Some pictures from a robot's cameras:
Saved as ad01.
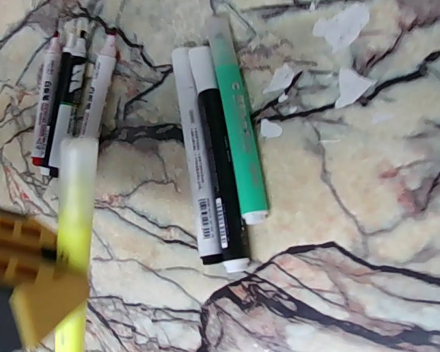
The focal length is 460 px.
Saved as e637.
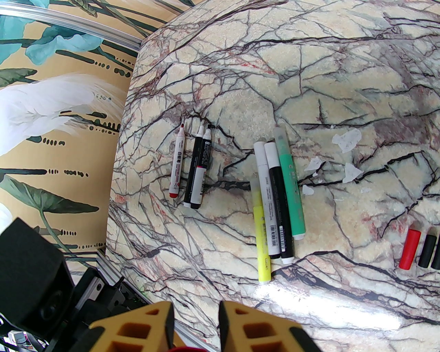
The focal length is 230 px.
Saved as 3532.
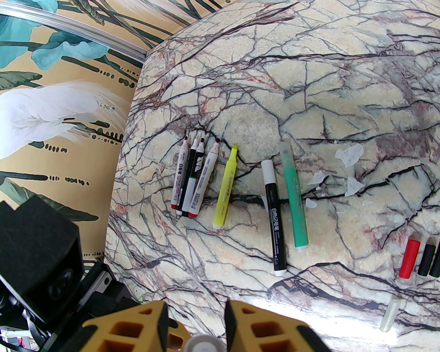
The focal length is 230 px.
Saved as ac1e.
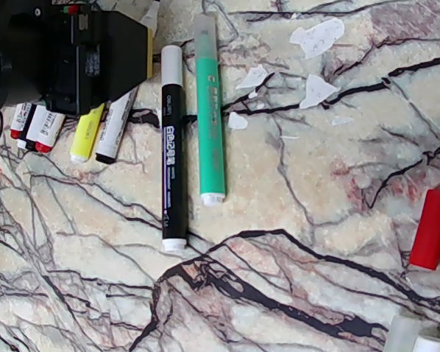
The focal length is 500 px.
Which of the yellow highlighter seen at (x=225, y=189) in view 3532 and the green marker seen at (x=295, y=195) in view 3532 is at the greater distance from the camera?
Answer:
It would be the yellow highlighter.
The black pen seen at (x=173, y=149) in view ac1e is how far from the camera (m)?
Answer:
About 0.321 metres.
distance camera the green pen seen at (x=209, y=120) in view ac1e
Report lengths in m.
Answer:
The camera is 0.312 metres from the green pen seen at (x=209, y=120) in view ac1e.
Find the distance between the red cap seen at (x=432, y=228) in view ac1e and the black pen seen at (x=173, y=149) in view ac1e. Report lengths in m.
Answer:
The distance is about 0.171 metres.
